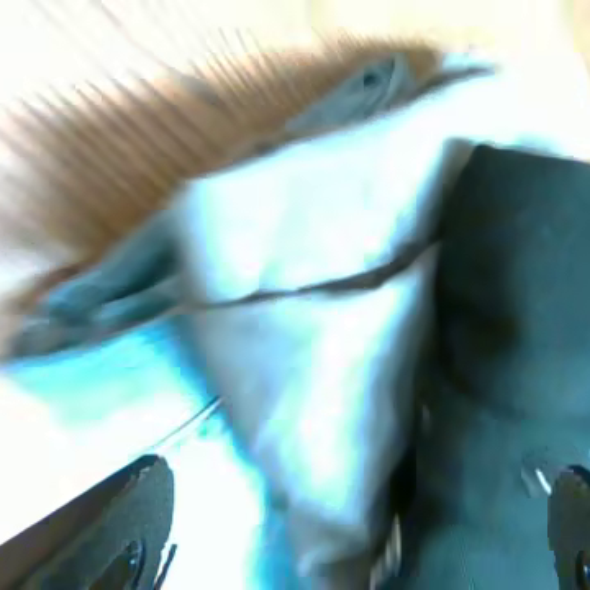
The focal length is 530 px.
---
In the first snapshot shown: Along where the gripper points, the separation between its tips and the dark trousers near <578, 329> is 6.2 cm.
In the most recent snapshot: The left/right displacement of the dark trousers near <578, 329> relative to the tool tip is 6.2 cm to the right.
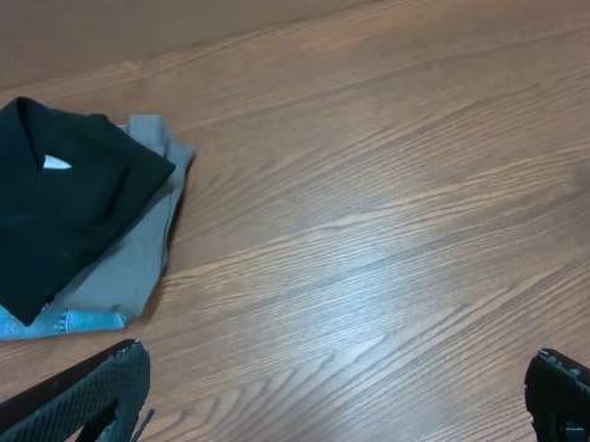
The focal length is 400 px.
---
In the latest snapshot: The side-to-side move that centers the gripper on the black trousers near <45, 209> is 30.1 cm to the left.
